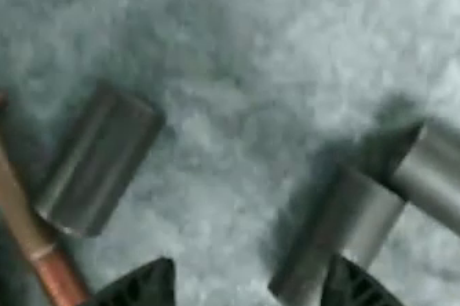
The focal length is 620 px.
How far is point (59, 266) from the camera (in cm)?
14.9
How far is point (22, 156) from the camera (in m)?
0.154
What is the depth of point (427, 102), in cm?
14.7
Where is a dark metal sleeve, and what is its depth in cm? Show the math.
Location: (113, 134)
Edge pixels: (58, 229), (135, 95)
Apparent span = √((135 - 58)² + (229 - 95)²) = 155 px
Physical span ≈ 3.5 cm
Depth = focal length × physical span / apparent span = 620 × 3.5 / 155 = 14.0 cm
